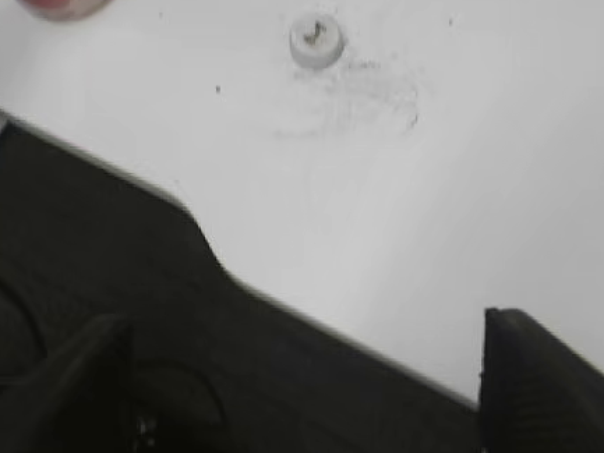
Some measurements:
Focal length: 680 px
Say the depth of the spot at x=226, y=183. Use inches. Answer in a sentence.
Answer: The spot at x=226, y=183 sits 14.4 inches from the camera.
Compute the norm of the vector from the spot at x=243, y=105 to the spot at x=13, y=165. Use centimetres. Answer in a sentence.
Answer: The distance of the spot at x=243, y=105 from the spot at x=13, y=165 is about 100.1 centimetres.
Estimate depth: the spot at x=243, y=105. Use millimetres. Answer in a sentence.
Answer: The distance from the camera to the spot at x=243, y=105 is 380 millimetres.
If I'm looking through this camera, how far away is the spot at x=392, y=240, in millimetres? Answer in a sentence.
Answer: In camera coordinates, the spot at x=392, y=240 has a depth of 350 millimetres.
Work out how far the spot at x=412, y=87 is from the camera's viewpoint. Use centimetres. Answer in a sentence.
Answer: The distance from the camera to the spot at x=412, y=87 is 37.9 centimetres.
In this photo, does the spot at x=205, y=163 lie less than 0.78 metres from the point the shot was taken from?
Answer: Yes.
